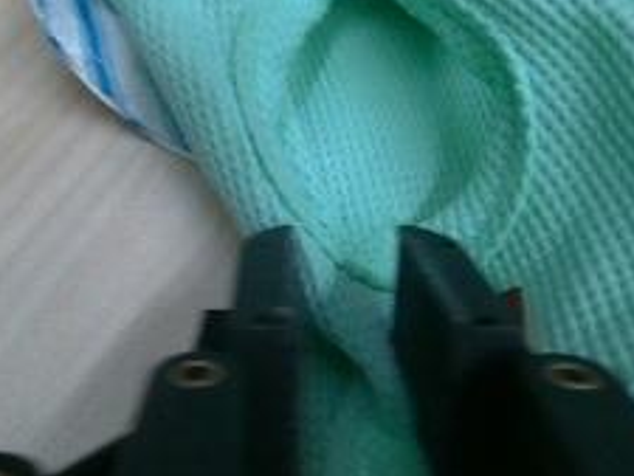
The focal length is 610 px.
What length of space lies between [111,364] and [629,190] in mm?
93

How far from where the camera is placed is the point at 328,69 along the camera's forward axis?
12.9 cm

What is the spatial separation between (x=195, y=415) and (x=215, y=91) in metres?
0.064

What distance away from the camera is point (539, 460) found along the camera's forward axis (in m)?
0.062

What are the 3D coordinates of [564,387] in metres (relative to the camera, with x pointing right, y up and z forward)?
(0.027, -0.016, 0.067)

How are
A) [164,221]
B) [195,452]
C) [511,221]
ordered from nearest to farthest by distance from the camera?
[195,452], [511,221], [164,221]

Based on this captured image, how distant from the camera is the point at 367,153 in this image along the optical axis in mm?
121

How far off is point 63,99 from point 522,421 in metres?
0.113

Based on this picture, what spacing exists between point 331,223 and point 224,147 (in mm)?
23

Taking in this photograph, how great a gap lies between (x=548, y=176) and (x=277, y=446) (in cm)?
6.2

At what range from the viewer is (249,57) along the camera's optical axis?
11.2 centimetres

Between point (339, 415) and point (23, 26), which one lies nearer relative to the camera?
point (339, 415)

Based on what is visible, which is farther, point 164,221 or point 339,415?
point 164,221

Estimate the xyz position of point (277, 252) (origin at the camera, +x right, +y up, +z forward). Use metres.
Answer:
(-0.006, -0.002, 0.092)

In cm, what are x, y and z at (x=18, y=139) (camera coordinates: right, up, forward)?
(-6.3, 2.1, 12.6)

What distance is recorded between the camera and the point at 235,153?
105 mm

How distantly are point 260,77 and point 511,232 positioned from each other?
0.052 m

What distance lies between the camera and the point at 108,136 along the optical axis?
0.426 feet

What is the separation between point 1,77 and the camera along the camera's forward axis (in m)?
0.131

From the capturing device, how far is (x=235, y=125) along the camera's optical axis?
0.349 feet

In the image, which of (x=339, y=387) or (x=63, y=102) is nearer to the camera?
(x=339, y=387)

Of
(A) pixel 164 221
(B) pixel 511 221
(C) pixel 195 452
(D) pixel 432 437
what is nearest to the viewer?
(C) pixel 195 452

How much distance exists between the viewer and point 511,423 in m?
0.071
